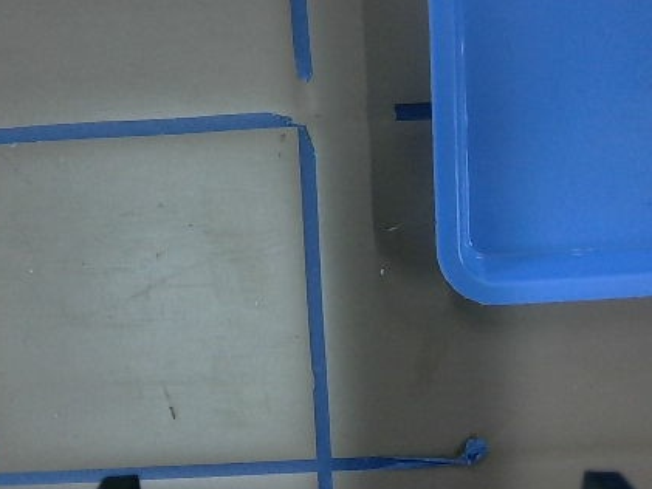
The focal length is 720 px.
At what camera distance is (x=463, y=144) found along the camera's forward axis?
1.474 ft

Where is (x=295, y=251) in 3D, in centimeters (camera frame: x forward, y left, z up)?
(47.0, 2.0, -0.5)

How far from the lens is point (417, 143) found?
45.3 centimetres

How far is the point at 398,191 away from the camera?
1.511 ft

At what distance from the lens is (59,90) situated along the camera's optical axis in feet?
1.463

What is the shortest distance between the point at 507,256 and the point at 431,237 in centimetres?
5.0

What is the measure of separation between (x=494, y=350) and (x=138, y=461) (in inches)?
10.17

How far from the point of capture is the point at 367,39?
439 mm

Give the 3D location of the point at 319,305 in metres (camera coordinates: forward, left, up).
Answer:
(0.478, 0.004, -0.041)

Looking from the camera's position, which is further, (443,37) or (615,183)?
(615,183)

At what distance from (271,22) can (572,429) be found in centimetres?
33.7

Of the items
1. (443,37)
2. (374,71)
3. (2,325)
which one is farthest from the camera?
(2,325)

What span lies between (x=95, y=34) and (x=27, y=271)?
0.531ft

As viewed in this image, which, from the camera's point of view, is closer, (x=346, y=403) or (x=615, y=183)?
(x=615, y=183)

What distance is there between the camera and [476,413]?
0.496 m

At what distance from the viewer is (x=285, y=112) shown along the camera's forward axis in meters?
0.449

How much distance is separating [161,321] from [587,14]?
13.08 inches

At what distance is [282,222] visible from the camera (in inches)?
18.31

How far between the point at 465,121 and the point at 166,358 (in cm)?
25.1

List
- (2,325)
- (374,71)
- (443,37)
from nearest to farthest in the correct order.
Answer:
(443,37) < (374,71) < (2,325)

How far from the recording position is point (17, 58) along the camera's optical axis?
441mm

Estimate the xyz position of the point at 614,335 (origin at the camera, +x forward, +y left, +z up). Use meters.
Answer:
(0.483, -0.191, -0.060)

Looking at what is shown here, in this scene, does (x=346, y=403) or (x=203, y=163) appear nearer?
(x=203, y=163)
